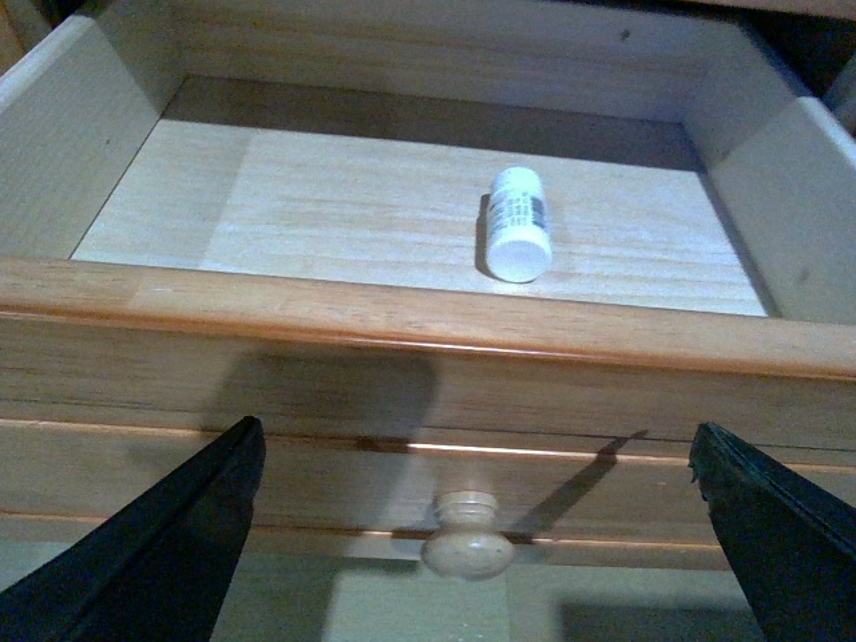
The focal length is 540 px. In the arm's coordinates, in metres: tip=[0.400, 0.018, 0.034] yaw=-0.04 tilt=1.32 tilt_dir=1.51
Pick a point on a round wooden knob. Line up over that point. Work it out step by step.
Round wooden knob: at (468, 532)
Spot straight below the gripper: (437, 555)
Offset right in the picture ≈ 0.008 m
Offset up in the picture ≈ 0.005 m
Picture right, in the arm's axes = (cos(yaw), sin(yaw)) = (cos(-0.04), sin(-0.04)) = (0.999, -0.040)
Picture up, in the arm's axes = (-sin(yaw), cos(yaw)) = (0.040, 0.999)
Move = offset right × picture right + offset up × picture up = 0.008 × (0.999, -0.040) + 0.005 × (0.040, 0.999) = (0.008, 0.005) m
Target = tip + move = (0.400, 0.018) + (0.008, 0.005) = (0.408, 0.023) m
Distance to move = √(0.008² + 0.005²) = 0.009 m
Lined up before moving (within 0.02 m)? 0.009 < 0.02, so yes
